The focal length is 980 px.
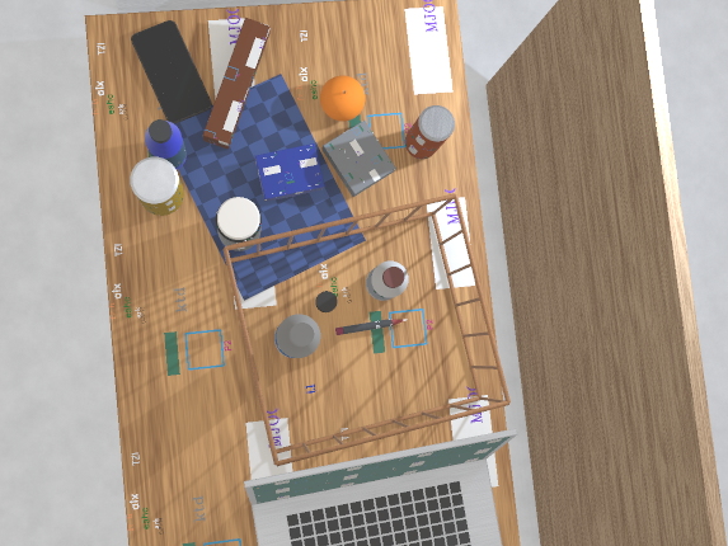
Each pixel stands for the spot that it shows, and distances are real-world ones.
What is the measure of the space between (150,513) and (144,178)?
488 mm

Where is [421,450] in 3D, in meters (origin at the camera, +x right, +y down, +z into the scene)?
(0.074, 0.228, 1.264)

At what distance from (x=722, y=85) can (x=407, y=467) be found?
136.1 cm

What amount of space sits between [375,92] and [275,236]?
34.7cm

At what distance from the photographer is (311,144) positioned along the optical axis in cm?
148.0

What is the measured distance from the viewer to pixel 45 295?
2.040 metres

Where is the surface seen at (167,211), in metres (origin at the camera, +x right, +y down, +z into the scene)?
(-0.289, -0.090, 1.440)

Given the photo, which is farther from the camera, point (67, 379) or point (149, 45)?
point (67, 379)

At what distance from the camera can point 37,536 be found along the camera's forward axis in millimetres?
1996

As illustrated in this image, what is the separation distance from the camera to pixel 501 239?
2163 millimetres

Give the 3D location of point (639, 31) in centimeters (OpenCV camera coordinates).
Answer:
(38.5, -33.8, 136.0)

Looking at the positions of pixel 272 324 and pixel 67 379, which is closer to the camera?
pixel 272 324

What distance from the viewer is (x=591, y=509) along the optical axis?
1760 millimetres

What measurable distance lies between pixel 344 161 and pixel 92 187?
0.800 m

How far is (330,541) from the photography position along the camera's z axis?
4.750 ft

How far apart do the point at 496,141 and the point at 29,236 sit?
3.329 feet

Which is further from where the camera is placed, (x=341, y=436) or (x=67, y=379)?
(x=67, y=379)

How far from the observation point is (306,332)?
125.1 centimetres

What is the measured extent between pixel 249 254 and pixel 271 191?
0.101 m

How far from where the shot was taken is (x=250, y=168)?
1494 millimetres

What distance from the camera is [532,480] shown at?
212.1 centimetres
